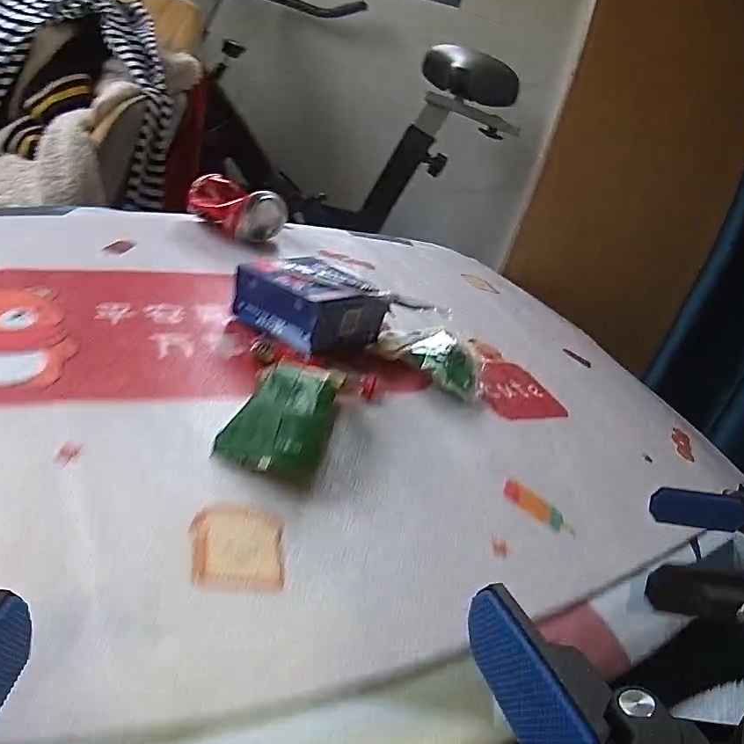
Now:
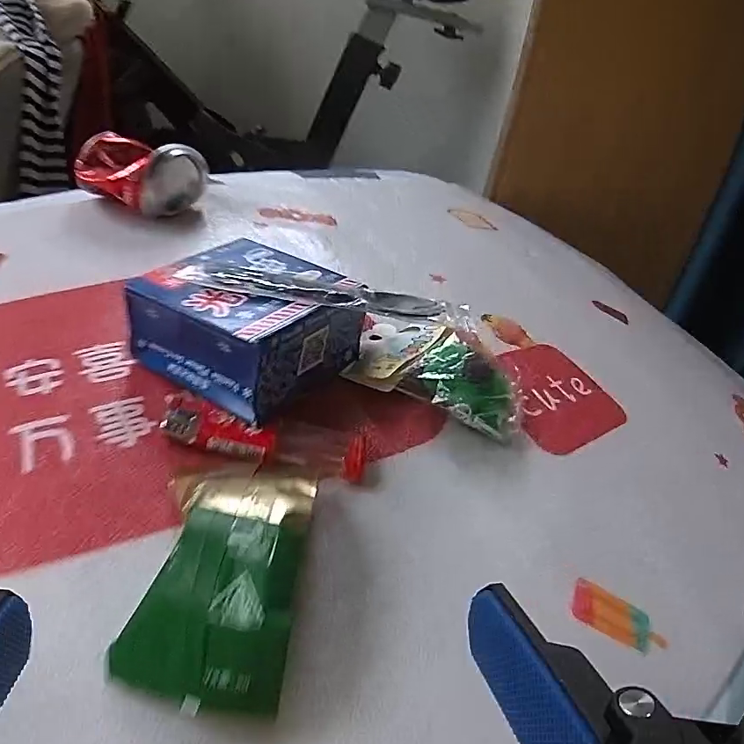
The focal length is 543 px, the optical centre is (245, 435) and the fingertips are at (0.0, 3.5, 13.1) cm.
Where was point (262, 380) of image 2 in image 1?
[318, 329]
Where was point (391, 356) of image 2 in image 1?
[399, 341]
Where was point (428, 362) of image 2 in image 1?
[422, 345]
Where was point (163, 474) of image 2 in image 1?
[249, 373]
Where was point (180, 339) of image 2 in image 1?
[269, 301]
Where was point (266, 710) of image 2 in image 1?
[304, 485]
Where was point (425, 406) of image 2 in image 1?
[417, 372]
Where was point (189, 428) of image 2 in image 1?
[268, 352]
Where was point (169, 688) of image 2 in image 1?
[252, 451]
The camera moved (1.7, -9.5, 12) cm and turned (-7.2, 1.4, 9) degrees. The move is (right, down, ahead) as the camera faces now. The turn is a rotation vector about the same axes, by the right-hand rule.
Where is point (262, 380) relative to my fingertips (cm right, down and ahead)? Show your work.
Same point in image 1: (318, 329)
Lens distortion: small
With the camera's turn undone = (318, 329) rotated by (7.2, -1.4, -9) degrees = (283, 247)
Shift in y = 247 − 380 = -133 px
Pixels from centre = 247 − 435 = -188 px
Depth = (focal length × move down − pixels from centre × move ahead) ÷ shift = (543 × (-9.5) − (-188) × 12) ÷ (-133) = (-5158.5 − (-2256)) ÷ (-133) = -2902.5 ÷ (-133) = 21.8 cm
Right of the camera = (x − centre x) × depth ÷ focal length = (262 − 245) × 21.8 ÷ 543 = 0.7 cm
Down from the camera = (y − centre y) × depth ÷ focal length = (380 − 435) × 21.8 ÷ 543 = -2.2 cm
Offset = (right, down, depth) − fingertips = (0.7, -2.2, 21.8) − (0.0, 3.5, 13.1) = (0.7, -5.7, 8.7) cm
Between the fingers? no
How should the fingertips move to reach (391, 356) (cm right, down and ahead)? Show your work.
Same point in image 1: (399, 341)
Lens distortion: small
With the camera's turn undone = (399, 341) rotated by (7.2, -1.4, -9) degrees = (367, 247)
Shift in y = 247 − 356 = -109 px
Pixels from centre = 247 − 435 = -188 px
Depth = (focal length × move down − pixels from centre × move ahead) ÷ shift = (543 × (-9.5) − (-188) × 12) ÷ (-109) = (-5158.5 − (-2256)) ÷ (-109) = -2902.5 ÷ (-109) = 26.6 cm
Right of the camera ≈ 7.4 cm
Down from the camera ≈ -4.0 cm
Offset = (right, down, depth) − fingertips = (7.4, -4.0, 26.6) − (0.0, 3.5, 13.1) = (7.4, -7.5, 13.5) cm
Between the fingers? no
